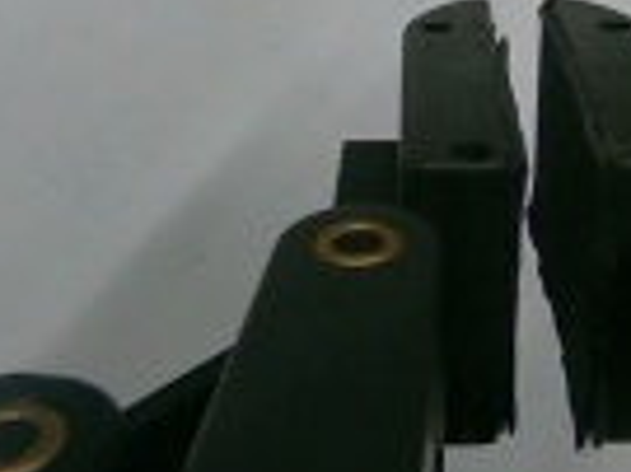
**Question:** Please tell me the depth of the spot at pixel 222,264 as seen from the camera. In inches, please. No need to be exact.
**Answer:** That's 5 in.

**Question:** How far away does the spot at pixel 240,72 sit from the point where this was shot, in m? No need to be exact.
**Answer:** Roughly 0.14 m from the viewpoint.

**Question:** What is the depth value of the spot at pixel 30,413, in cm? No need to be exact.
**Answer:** 7 cm.

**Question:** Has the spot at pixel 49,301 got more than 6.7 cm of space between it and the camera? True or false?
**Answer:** True

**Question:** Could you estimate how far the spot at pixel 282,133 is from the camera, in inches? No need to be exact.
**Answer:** Somewhere near 5 in.

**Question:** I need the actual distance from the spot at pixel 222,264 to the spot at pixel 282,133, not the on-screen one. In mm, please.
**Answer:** Around 20 mm, point to point.

